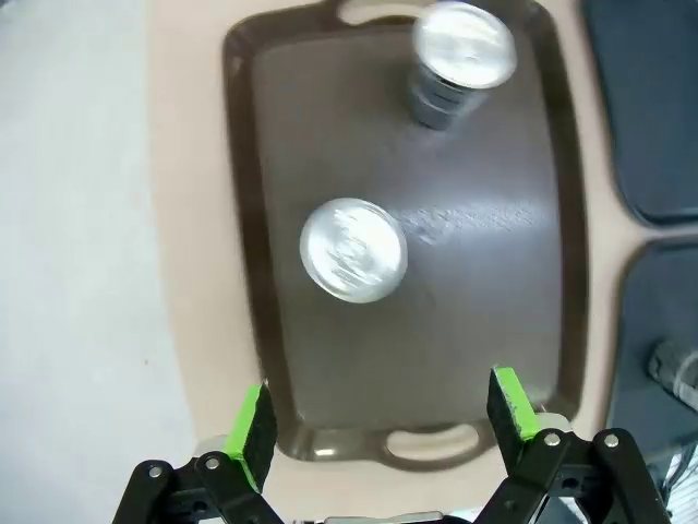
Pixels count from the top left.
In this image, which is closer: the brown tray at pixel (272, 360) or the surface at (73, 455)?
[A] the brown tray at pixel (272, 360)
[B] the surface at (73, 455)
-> A
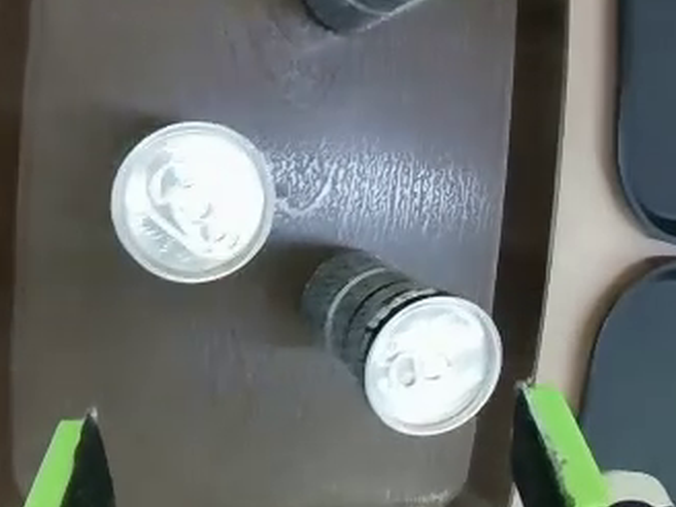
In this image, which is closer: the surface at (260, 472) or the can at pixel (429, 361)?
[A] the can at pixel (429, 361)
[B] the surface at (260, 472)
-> A
